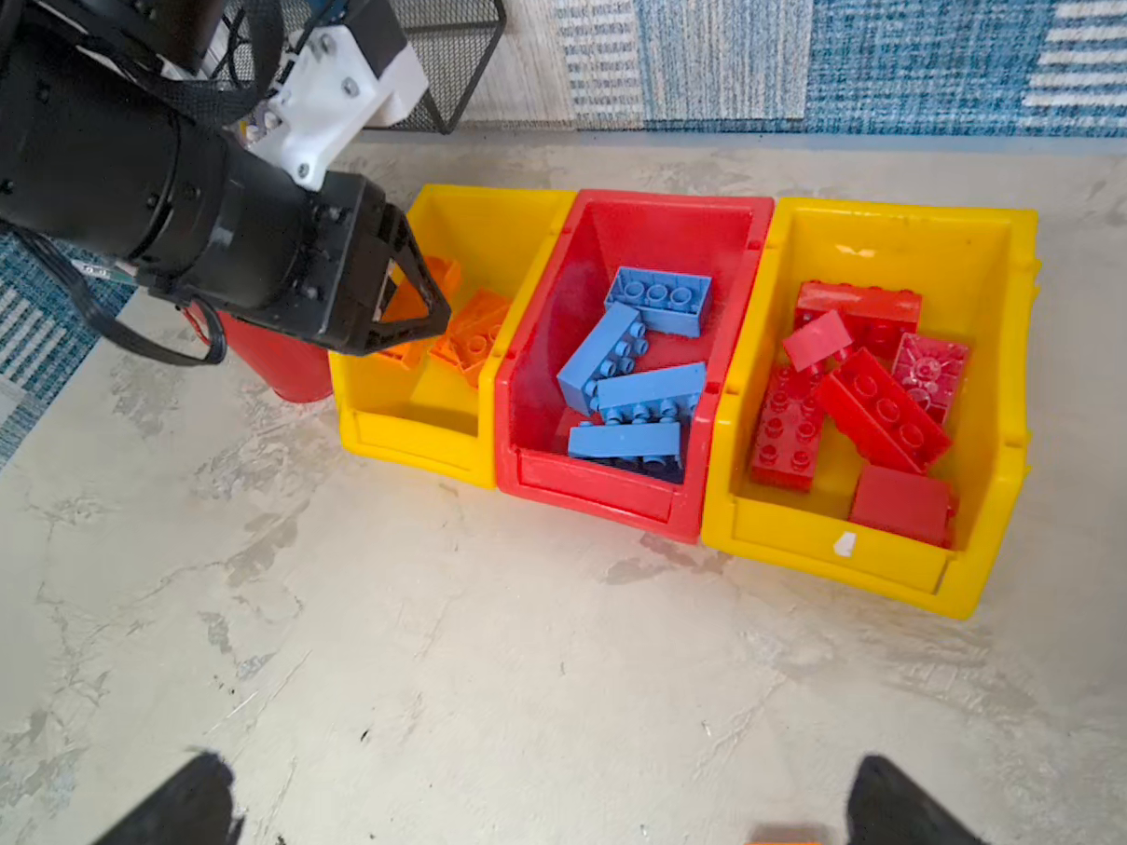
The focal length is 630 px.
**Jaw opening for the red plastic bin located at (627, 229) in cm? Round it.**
12 cm

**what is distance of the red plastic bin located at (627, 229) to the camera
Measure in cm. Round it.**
40 cm

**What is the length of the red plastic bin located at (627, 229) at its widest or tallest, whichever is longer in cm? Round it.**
18 cm

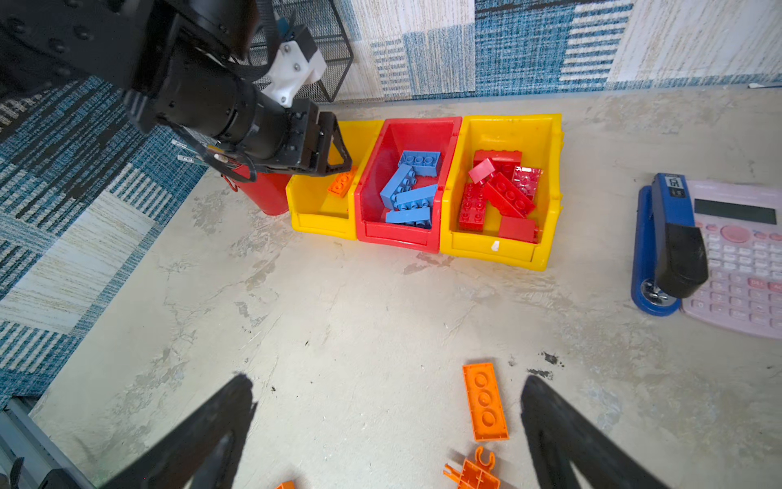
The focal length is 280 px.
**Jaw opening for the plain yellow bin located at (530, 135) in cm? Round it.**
12 cm

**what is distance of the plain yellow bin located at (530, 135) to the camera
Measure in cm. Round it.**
36 cm

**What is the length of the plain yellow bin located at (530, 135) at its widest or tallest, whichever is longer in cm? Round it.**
18 cm

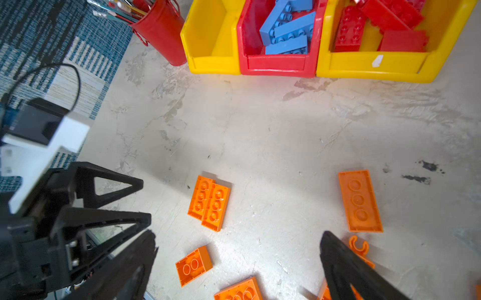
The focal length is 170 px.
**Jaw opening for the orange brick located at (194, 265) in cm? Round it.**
3 cm

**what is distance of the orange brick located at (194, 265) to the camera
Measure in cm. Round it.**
25 cm

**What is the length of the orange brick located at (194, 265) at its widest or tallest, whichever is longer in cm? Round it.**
5 cm

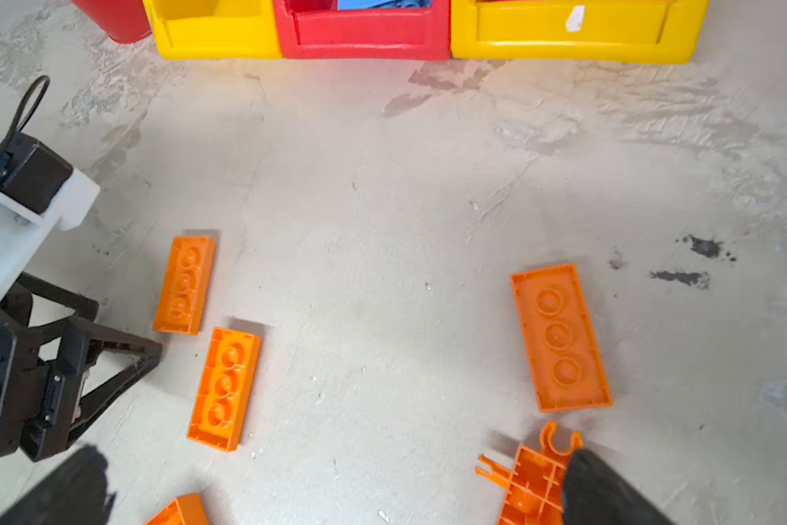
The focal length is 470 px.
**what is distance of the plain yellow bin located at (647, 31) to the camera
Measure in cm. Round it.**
23 cm

